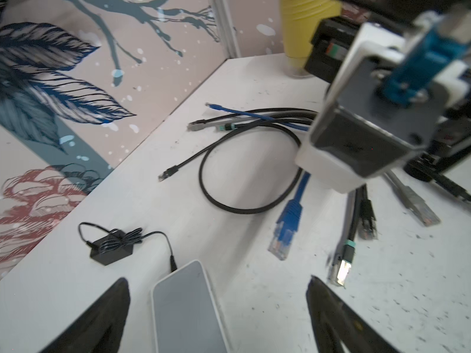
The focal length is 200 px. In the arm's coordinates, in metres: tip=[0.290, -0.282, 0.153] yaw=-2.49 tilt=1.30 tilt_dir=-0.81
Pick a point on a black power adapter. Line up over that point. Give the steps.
Black power adapter: at (110, 247)
Where the gripper would land: (268, 341)
Error right in the image ~ -0.176 m
Error up in the image ~ 0.093 m
Image right, in the arm's axes = (cos(yaw), sin(yaw)) = (cos(-2.49), sin(-2.49)) = (-0.795, -0.606)
Image up, in the arm's axes = (-sin(yaw), cos(yaw)) = (0.606, -0.795)
Move = error right * image right + error up * image up = -0.176 * (-0.795, -0.606) + 0.093 * (0.606, -0.795) = (0.196, 0.033) m
Target = tip + move = (0.290, -0.282) + (0.196, 0.033) = (0.486, -0.249) m
Length of the move = sqrt(0.196**2 + 0.033**2) = 0.199 m
Lined up before the move (within 0.02 m)? 0.199 >= 0.02, so no
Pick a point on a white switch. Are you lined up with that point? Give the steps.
White switch: at (188, 308)
Where the gripper would land: (268, 341)
Error right in the image ~ -0.076 m
Error up in the image ~ 0.028 m
Image right, in the arm's axes = (cos(yaw), sin(yaw)) = (cos(-2.49), sin(-2.49)) = (-0.795, -0.606)
Image up, in the arm's axes = (-sin(yaw), cos(yaw)) = (0.606, -0.795)
Move = error right * image right + error up * image up = -0.076 * (-0.795, -0.606) + 0.028 * (0.606, -0.795) = (0.077, 0.024) m
Target = tip + move = (0.290, -0.282) + (0.077, 0.024) = (0.367, -0.258) m
Length of the move = sqrt(0.077**2 + 0.024**2) = 0.081 m
Lined up (within 0.02 m)? 0.081 >= 0.02, so no
